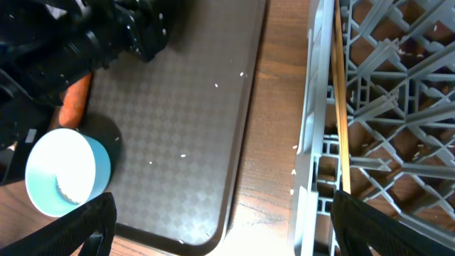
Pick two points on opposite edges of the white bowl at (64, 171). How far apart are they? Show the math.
Physical span ~ 12.3 cm
Edges: (26, 191), (102, 146)
Span in the image = sqrt((102 - 26)**2 + (191 - 146)**2) = 88 px
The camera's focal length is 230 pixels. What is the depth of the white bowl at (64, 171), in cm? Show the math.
Depth = focal length * physical span / span in the image = 230 * 12.3 / 88 = 32.1 cm
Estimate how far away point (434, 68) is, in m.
0.229
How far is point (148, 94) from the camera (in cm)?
35.3
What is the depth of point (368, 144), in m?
0.275
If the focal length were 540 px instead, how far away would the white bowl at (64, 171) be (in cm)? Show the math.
Depth = focal length * physical span / span in the image = 540 * 12.3 / 88 = 75.5 cm
